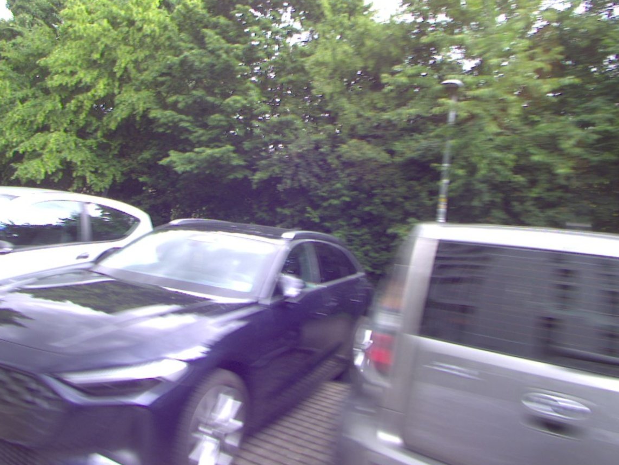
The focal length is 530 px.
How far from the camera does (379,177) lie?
10.5 m

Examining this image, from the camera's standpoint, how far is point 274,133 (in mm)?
12376

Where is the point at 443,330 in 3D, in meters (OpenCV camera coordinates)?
(0.57, 0.41, 2.36)

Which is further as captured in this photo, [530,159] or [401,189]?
[401,189]

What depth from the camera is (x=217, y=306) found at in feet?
10.9

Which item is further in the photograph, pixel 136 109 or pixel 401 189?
pixel 136 109

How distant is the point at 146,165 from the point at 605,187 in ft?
34.0

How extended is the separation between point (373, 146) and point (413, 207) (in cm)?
198

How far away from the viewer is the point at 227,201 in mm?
14498

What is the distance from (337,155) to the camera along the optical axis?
1089cm

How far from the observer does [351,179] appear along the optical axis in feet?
34.2

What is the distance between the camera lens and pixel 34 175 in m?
11.7

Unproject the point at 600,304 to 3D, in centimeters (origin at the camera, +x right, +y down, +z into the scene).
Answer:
(101, 24, 197)

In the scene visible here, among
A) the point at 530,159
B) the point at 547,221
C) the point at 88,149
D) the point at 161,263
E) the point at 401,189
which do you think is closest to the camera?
the point at 161,263

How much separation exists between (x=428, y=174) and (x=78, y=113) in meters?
8.91

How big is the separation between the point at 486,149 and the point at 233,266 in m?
5.11

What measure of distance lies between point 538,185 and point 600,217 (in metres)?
1.02

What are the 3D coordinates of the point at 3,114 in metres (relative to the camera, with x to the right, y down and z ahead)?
(-8.56, -3.19, 14.26)

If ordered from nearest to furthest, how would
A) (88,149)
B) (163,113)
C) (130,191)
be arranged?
(163,113) → (88,149) → (130,191)

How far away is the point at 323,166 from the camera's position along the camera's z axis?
1117cm

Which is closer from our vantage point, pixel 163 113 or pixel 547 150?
pixel 547 150

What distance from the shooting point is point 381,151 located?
34.2ft

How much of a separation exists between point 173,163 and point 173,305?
8769mm
